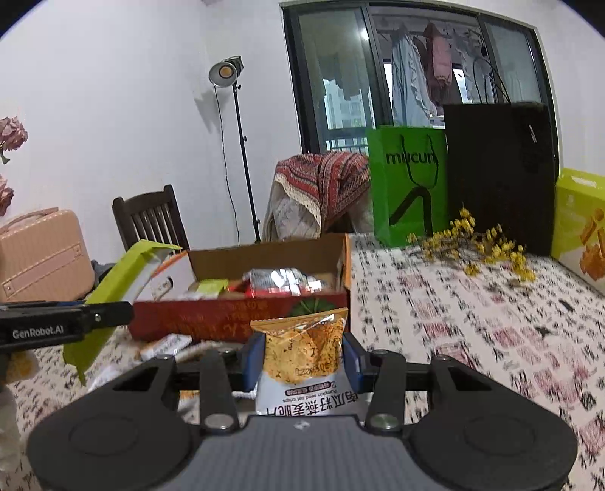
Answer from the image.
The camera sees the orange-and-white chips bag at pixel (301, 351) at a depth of 13.6 cm.
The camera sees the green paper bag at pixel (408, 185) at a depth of 55.8 cm.
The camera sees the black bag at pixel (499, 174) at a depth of 45.2 cm.
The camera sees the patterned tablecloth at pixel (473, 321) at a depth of 30.7 cm.
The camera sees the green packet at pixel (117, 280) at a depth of 19.3 cm.
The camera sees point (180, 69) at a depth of 125.0 cm.
